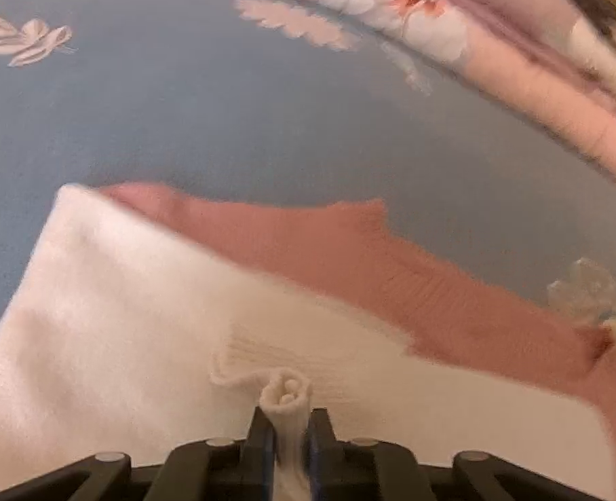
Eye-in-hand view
1. Guess how far the surface at 513,44 is from the lens.
I'd estimate 0.594 meters.
2. Guess how far the surface at 351,135 is from the lens.
I'd estimate 0.382 meters.
3. Guess how far the surface at 547,399 is from the lens.
I'd estimate 0.232 meters.
4. Guess how far the surface at 178,322 is from the lens.
I'd estimate 0.188 meters.
5. Guess how far the surface at 347,343 is from the lens.
I'd estimate 0.213 meters.
6. Guess how far the surface at 5,405 is from the lens.
I'd estimate 0.137 meters.
